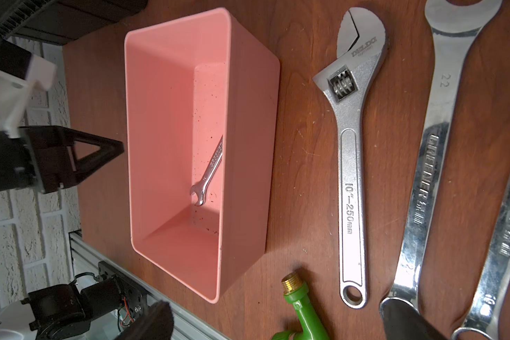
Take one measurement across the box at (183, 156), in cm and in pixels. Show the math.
Actual span ≈ 16.1 cm
Endpoints: (128, 158), (273, 153)
Span in the image = sqrt((273 - 128)^2 + (158 - 153)^2) = 145 px
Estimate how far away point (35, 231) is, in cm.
60.3
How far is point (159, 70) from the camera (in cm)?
26.6
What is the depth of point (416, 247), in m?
0.183
